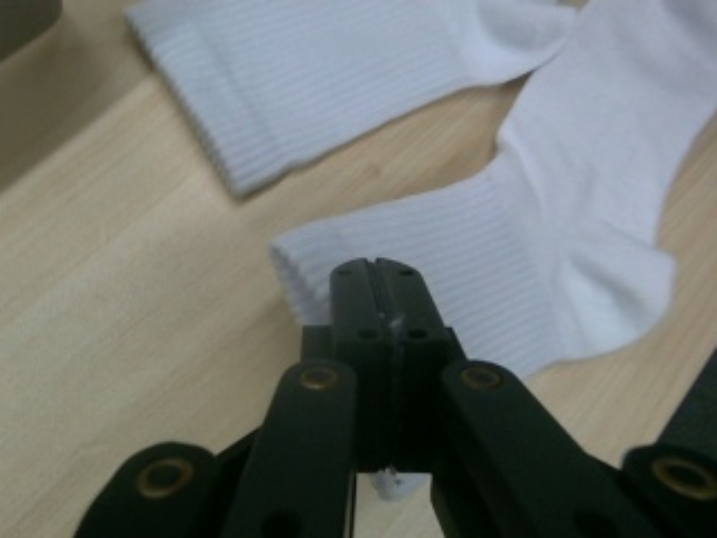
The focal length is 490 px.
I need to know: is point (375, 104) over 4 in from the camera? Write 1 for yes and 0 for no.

1

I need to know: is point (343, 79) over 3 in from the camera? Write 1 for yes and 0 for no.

1

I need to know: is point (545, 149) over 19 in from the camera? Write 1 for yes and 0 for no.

0

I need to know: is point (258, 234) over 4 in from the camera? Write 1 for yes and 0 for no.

1

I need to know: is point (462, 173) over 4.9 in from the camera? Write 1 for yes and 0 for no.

1

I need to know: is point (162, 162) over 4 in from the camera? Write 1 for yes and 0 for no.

1

